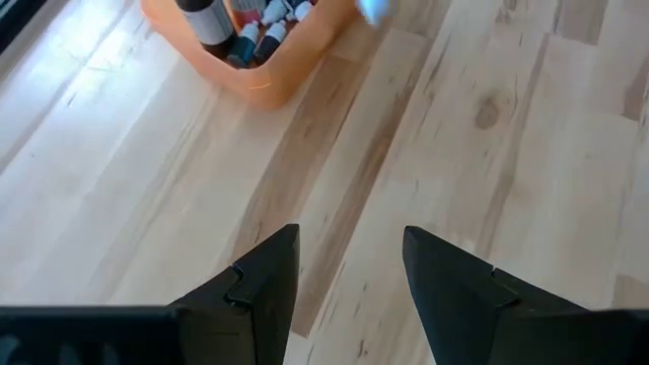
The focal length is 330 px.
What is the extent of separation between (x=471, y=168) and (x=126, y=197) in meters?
0.291

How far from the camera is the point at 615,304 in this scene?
227 mm

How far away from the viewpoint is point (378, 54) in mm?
306

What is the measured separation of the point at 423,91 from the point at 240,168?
0.174m

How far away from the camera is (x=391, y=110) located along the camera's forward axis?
28.8cm

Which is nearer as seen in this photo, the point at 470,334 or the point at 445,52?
the point at 470,334

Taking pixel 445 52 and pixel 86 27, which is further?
pixel 86 27

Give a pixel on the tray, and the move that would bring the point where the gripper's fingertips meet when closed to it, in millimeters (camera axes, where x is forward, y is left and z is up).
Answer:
(269,65), offset (124, 51, 105)

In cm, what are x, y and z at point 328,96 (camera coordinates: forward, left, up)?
(29.6, -0.1, 8.0)

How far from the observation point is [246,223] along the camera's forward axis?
26.5 centimetres

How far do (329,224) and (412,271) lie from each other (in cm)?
16.4

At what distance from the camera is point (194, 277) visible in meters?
0.254

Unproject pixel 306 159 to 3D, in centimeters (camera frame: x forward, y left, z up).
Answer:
(27.9, 1.7, 2.2)

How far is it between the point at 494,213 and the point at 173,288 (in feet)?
0.837

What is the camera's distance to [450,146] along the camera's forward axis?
0.896ft

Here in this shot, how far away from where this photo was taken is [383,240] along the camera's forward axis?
253mm

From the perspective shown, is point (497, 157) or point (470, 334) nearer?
point (470, 334)

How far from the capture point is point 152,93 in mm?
311
